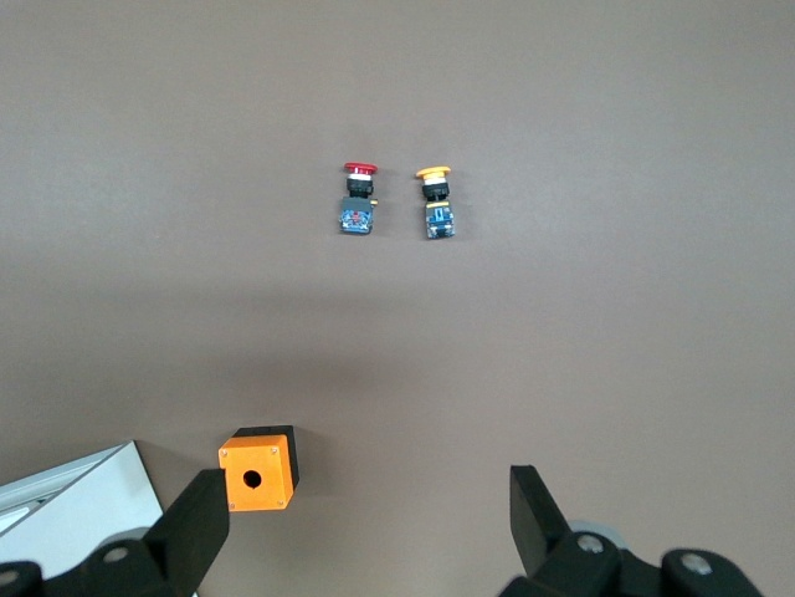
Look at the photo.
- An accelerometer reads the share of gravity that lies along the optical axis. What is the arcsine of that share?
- About 82 deg.
